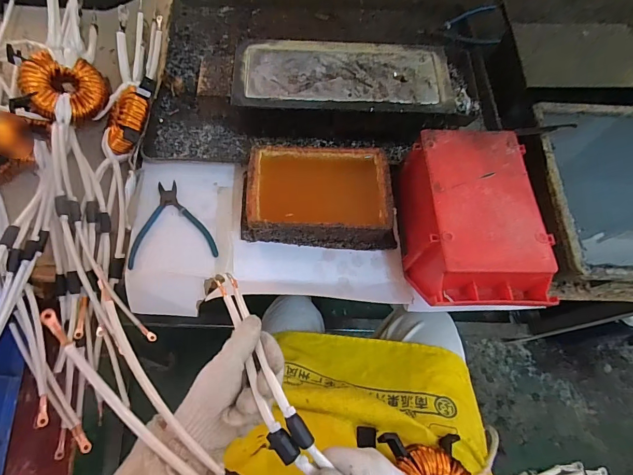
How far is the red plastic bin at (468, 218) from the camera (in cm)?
52.4
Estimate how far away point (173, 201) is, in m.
0.57
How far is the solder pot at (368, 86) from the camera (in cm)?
63.3
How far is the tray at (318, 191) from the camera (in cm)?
56.2
